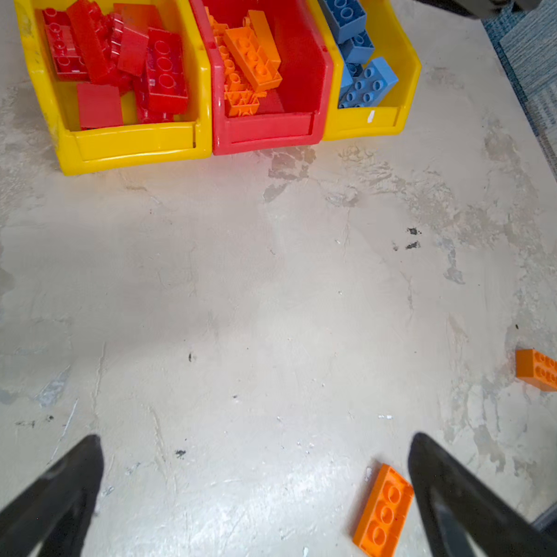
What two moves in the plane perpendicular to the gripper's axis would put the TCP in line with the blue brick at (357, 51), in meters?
0.115 right; 0.136 up
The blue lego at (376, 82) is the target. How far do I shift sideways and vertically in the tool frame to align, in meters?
0.126 right; 0.106 up
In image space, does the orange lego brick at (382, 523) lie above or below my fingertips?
below
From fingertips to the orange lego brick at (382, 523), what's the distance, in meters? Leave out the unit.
0.243
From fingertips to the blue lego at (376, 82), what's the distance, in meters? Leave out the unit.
0.357
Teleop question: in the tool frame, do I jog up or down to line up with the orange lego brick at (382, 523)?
down
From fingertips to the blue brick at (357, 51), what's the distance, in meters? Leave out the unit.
0.401
